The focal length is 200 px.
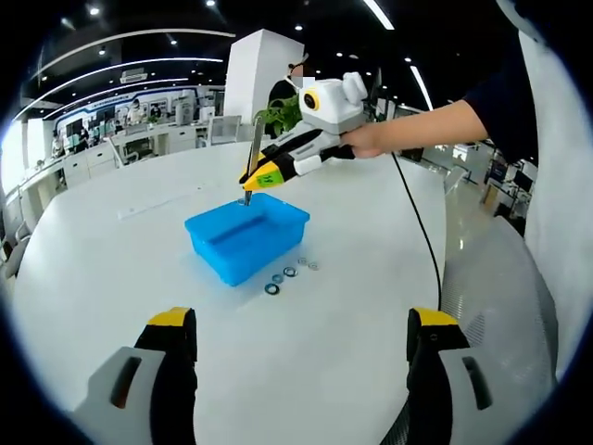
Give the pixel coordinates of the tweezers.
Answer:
[252,153]

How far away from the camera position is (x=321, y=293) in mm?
246

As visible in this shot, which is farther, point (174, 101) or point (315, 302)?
point (174, 101)

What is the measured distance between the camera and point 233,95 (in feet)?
9.36

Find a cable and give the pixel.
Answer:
[422,225]

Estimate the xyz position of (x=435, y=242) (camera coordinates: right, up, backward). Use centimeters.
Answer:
(32.3, -4.6, -38.8)

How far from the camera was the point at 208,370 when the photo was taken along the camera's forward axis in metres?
0.14

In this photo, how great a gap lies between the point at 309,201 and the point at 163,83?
20.692ft

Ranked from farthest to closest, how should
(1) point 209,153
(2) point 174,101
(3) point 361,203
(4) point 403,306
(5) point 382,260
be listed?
(2) point 174,101, (1) point 209,153, (3) point 361,203, (5) point 382,260, (4) point 403,306

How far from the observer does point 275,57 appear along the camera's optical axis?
2428 millimetres

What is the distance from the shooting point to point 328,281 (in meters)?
0.27

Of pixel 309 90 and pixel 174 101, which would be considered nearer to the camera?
pixel 309 90

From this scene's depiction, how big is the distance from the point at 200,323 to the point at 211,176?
0.49 m

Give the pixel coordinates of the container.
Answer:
(218, 243)

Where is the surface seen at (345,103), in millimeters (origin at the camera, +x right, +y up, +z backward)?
(53, 143, -197)

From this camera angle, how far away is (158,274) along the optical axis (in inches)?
8.70

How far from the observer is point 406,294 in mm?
252

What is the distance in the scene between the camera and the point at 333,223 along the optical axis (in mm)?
404

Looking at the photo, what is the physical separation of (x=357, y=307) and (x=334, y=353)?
74 mm

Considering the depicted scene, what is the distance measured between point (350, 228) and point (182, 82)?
6.43 metres
